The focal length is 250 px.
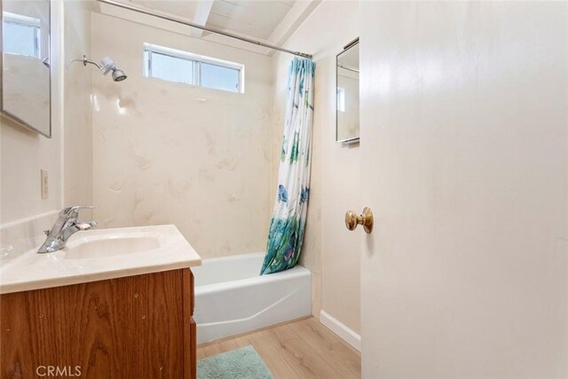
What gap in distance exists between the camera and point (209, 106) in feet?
7.71

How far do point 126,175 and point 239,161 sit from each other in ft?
3.23

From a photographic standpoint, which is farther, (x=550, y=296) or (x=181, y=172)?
(x=181, y=172)

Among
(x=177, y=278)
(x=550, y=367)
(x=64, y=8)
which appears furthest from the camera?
(x=64, y=8)

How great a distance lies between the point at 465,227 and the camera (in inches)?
18.1

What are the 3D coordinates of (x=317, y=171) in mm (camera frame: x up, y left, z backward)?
(145, -271, -2012)

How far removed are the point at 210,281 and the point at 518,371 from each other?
224 centimetres

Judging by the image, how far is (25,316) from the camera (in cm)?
63

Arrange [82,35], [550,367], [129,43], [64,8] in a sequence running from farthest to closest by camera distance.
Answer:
[129,43] > [82,35] > [64,8] > [550,367]

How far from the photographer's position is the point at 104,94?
1987 millimetres

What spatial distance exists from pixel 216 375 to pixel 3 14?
1.74 metres

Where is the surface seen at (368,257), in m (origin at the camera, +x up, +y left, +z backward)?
(-0.20, -0.25, -0.73)

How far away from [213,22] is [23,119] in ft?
6.45

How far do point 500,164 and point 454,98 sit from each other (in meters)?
0.15

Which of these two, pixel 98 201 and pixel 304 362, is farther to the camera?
pixel 98 201

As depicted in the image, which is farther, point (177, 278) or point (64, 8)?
point (64, 8)

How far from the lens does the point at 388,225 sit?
65 cm

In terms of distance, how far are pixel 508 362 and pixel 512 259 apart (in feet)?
0.55

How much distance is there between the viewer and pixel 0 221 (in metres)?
0.73

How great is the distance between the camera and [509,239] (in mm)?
395

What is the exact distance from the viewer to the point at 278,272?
6.66ft

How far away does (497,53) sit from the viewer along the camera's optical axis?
1.34 feet

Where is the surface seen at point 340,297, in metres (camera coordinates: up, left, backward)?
(-0.76, -0.39, -1.73)
